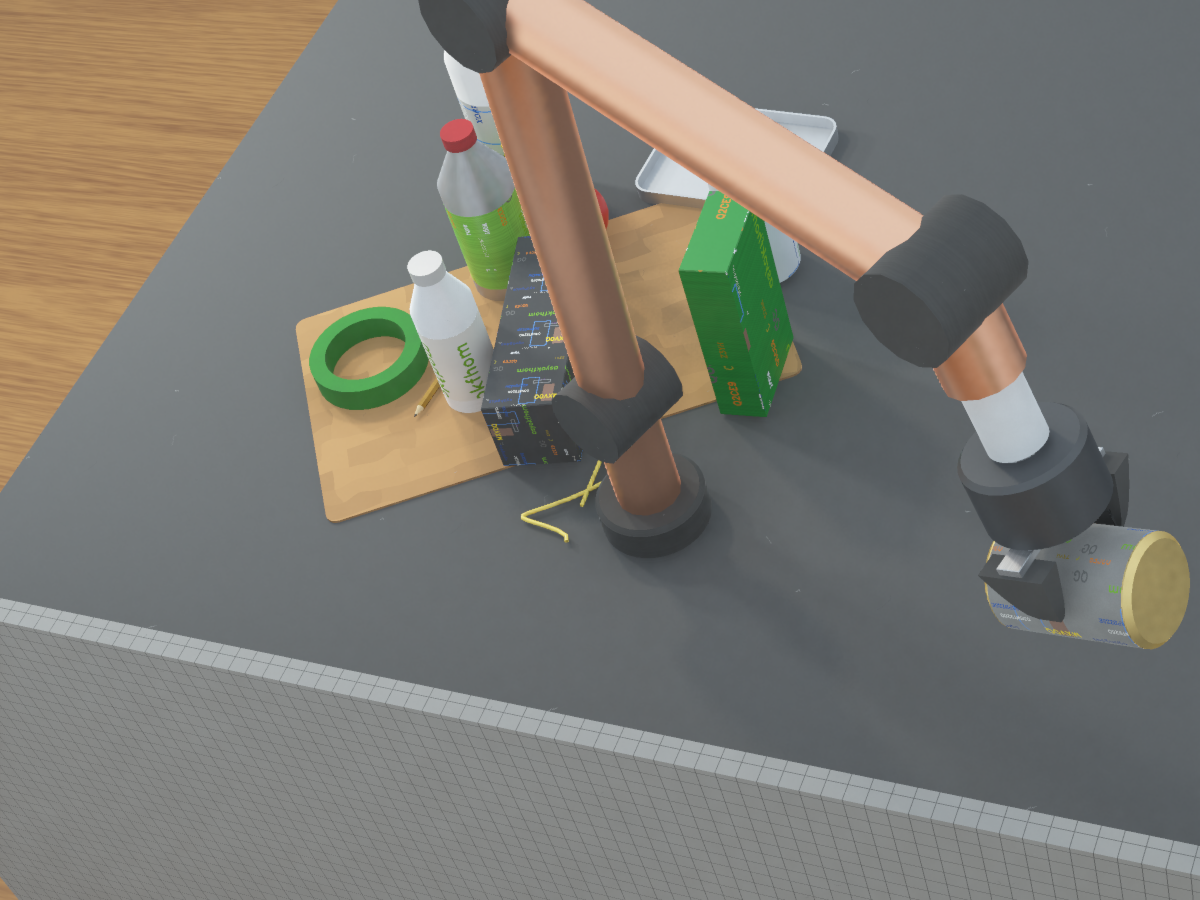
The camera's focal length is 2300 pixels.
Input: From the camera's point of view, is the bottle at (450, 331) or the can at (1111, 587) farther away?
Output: The bottle.
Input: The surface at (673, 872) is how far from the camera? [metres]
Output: About 1.6 m.
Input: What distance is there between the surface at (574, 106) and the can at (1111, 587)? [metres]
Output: About 1.0 m.
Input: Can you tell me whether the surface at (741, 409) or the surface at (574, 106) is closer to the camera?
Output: The surface at (741, 409).
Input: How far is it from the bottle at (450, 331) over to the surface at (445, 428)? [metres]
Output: About 0.1 m.
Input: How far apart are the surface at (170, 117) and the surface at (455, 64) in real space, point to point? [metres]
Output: About 1.7 m.
